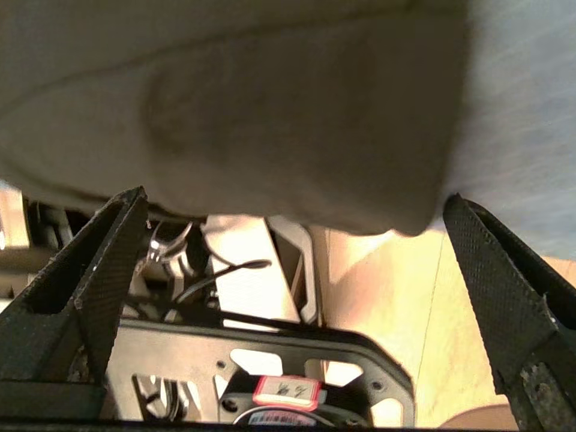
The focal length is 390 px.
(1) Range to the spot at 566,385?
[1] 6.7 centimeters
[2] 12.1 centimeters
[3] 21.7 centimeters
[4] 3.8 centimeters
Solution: 1
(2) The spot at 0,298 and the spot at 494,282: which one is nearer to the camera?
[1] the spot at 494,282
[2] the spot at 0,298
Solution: 1
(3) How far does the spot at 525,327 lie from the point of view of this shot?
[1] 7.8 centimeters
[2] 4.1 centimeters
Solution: 1
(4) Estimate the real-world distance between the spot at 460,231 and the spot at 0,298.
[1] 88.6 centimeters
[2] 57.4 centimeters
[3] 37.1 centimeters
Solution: 3
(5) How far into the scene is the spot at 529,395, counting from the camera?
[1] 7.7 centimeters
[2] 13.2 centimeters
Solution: 1
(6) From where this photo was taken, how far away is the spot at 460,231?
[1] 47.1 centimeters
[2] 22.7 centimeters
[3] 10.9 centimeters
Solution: 3
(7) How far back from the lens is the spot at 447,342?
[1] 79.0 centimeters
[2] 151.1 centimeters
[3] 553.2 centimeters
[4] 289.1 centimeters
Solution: 1
